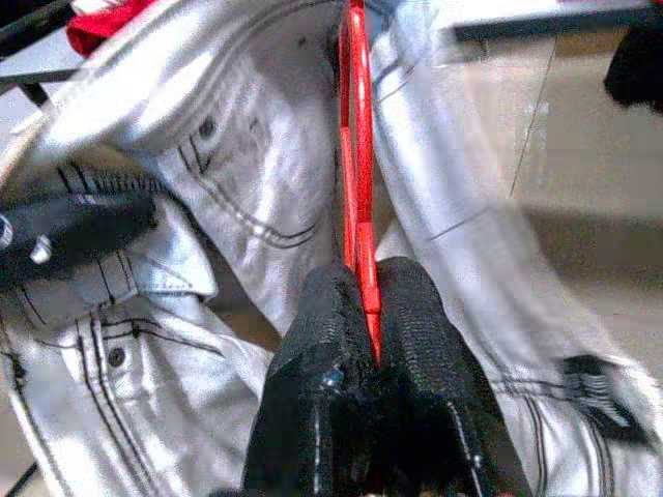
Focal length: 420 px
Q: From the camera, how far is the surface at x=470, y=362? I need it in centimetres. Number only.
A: 6.4
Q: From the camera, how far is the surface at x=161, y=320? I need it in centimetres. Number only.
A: 22.0
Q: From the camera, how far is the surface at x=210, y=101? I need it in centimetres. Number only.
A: 19.6
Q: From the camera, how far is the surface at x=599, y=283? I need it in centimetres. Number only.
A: 91.2
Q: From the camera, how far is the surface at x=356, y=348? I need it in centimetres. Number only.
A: 6.2
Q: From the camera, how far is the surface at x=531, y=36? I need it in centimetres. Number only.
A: 34.2
